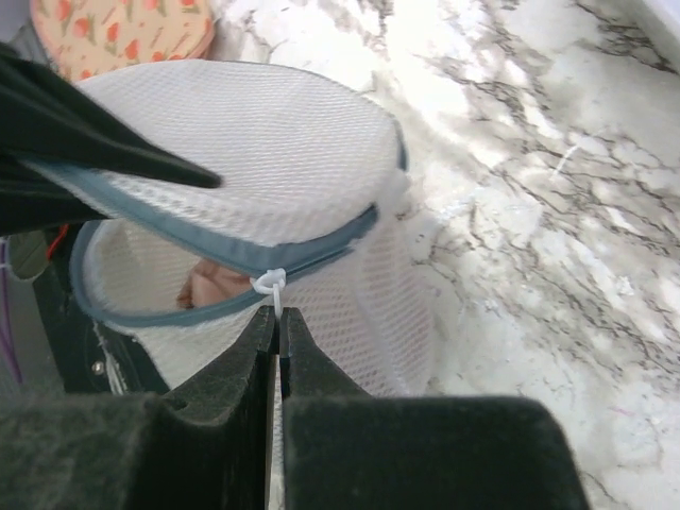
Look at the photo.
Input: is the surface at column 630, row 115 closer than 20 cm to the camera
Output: no
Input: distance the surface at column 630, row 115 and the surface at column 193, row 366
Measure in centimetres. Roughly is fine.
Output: 27 cm
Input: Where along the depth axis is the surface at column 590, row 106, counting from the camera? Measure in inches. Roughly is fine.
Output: 11 in
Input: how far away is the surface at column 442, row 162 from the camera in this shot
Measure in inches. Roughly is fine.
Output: 12 in
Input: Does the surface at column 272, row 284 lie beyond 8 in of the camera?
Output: no
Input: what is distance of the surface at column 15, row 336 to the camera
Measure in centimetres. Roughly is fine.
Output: 45 cm
